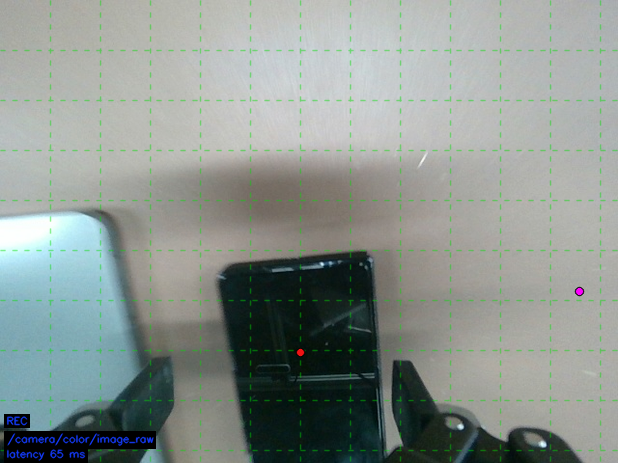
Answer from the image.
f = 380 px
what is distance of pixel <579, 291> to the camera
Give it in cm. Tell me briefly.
Relative to the camera, pixel <579, 291> sits at a depth of 17.3 centimeters.
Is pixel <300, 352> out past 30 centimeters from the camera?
No.
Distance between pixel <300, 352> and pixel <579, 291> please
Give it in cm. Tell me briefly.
Pixel <579, 291> lies at a distance from pixel <300, 352> of about 13.3 centimeters.
